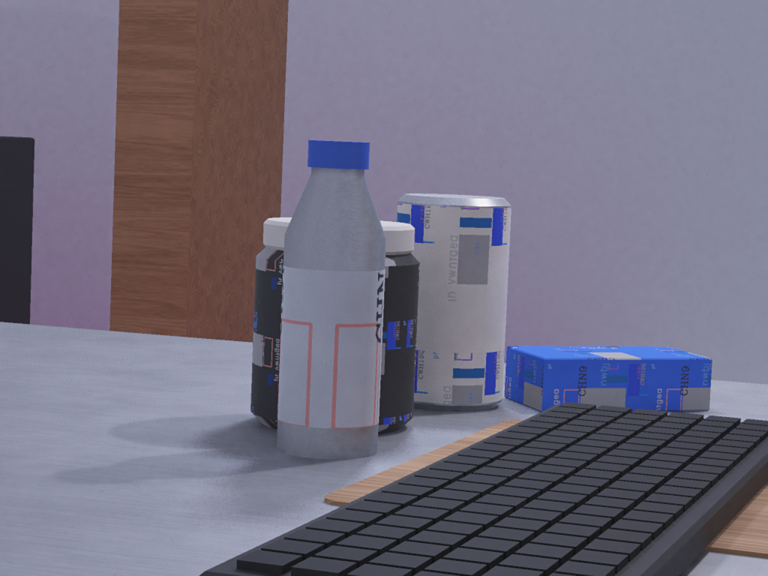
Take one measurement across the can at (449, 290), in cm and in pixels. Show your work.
Actual size: about 12.2 cm
Endpoints: (444, 410), (454, 195)
Apparent size = sqrt((454 - 444)^2 + (410 - 195)^2) = 215 px
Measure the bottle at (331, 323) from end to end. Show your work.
Actual size: about 15.2 cm
Endpoints: (326, 458), (338, 141)
Apparent size = sqrt((338 - 326)^2 + (458 - 141)^2) = 317 px
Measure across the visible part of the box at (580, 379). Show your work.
Actual size: about 12.2 cm
Endpoints: (505, 379), (710, 379)
Apparent size = 710 - 505 = 205 px
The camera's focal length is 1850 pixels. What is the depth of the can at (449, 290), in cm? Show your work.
Distance from the camera = focal length * actual size / apparent size = 1850 * 12.2 / 215 = 105.0 cm
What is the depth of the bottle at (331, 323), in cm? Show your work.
Distance from the camera = focal length * actual size / apparent size = 1850 * 15.2 / 317 = 88.7 cm
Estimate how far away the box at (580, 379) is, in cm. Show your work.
Distance from the camera = focal length * actual size / apparent size = 1850 * 12.2 / 205 = 110.1 cm
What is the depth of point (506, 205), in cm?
106.2
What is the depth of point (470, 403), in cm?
105.5
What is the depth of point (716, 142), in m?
5.642
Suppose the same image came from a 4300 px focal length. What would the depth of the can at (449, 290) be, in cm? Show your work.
Distance from the camera = focal length * actual size / apparent size = 4300 * 12.2 / 215 = 244.0 cm
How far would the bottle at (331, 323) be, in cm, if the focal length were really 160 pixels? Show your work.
Distance from the camera = focal length * actual size / apparent size = 160 * 15.2 / 317 = 7.7 cm
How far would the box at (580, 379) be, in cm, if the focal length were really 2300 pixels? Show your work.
Distance from the camera = focal length * actual size / apparent size = 2300 * 12.2 / 205 = 136.9 cm
